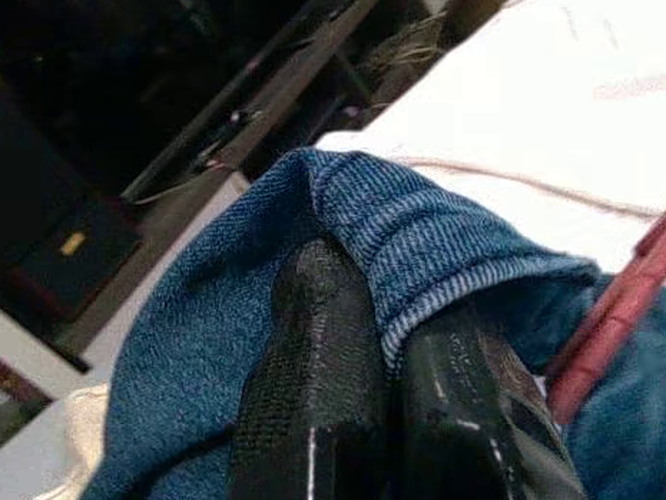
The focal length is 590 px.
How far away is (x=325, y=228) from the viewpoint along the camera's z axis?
0.09 metres

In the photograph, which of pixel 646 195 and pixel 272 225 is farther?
pixel 646 195

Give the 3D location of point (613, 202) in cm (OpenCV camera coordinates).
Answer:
(17.1, -2.9, 35.4)

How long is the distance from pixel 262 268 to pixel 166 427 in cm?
3.2

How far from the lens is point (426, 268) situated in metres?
0.07

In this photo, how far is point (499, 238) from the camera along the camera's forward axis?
7.7cm

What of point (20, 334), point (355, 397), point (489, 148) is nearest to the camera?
point (355, 397)

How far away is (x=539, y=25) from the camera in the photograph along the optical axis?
653 millimetres

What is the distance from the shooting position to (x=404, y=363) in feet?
0.22

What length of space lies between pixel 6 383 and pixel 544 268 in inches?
51.67

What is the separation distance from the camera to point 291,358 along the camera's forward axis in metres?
0.07

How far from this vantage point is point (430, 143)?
512 millimetres

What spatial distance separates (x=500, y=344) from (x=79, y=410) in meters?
0.51

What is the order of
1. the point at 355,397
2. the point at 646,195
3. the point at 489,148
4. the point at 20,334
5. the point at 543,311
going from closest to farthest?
the point at 355,397, the point at 543,311, the point at 646,195, the point at 489,148, the point at 20,334

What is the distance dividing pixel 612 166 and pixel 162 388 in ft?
1.13

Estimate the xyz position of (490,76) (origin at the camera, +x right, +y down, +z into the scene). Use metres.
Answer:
(0.175, -0.193, 0.637)

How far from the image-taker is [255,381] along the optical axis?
0.07 meters

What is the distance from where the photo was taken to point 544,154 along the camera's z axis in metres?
0.41

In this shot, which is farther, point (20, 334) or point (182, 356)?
point (20, 334)

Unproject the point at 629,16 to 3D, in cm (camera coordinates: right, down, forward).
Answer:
(28.4, -22.4, 54.7)

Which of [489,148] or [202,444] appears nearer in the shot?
[202,444]

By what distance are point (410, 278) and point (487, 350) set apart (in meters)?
0.01
